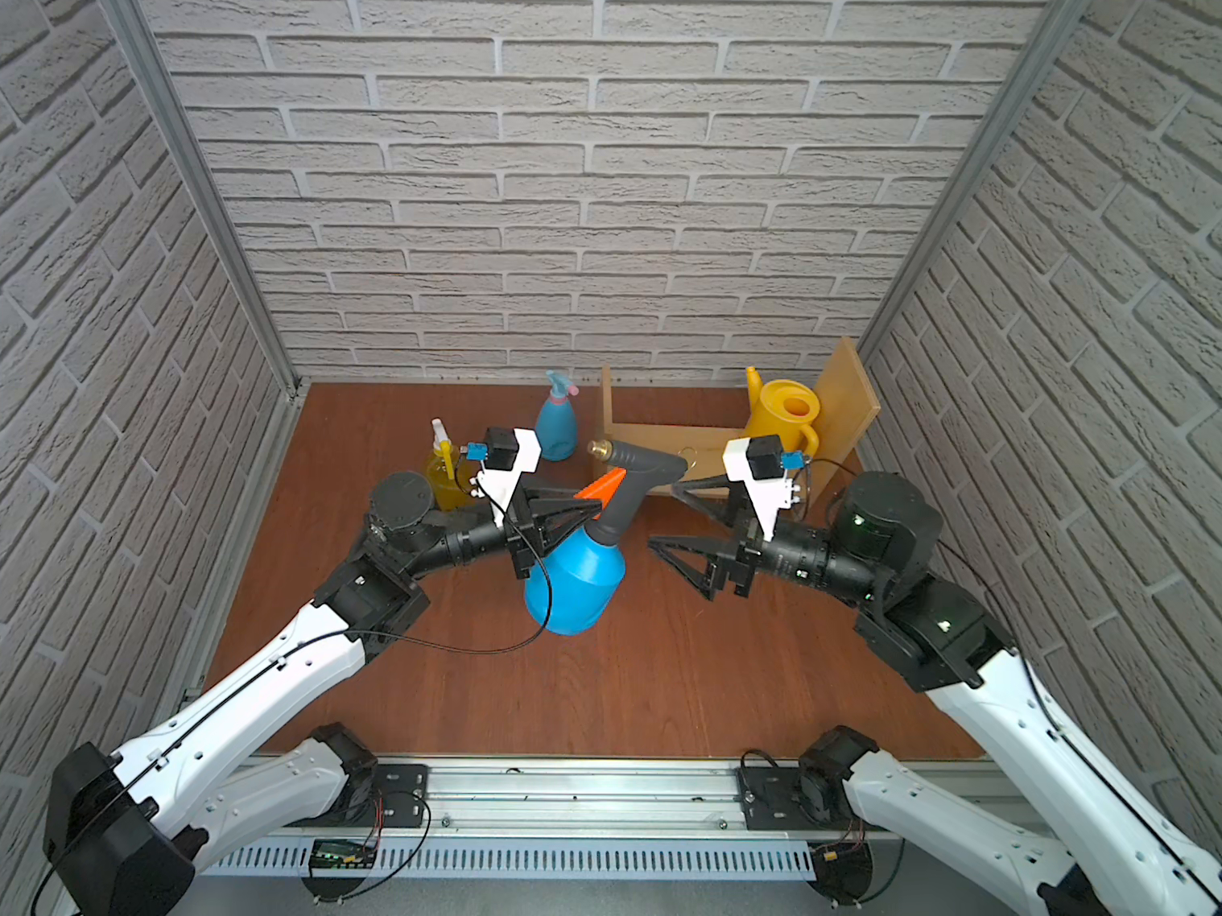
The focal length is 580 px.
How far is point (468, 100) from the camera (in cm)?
83.8
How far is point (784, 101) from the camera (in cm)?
83.9
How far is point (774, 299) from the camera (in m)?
1.111
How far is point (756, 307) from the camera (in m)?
1.122
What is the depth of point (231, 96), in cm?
83.8
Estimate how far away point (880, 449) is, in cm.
115.2
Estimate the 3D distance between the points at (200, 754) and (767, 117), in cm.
101.1
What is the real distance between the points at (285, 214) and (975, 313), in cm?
111.9
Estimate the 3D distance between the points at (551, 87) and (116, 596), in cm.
90.8
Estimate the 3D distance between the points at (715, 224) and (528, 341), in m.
0.410
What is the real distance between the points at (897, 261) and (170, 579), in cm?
131.9
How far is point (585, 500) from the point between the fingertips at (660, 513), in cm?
8.1
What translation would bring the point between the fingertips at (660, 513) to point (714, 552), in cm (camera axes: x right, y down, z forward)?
3.0, 2.3, -8.4
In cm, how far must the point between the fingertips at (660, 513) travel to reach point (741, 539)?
9.5
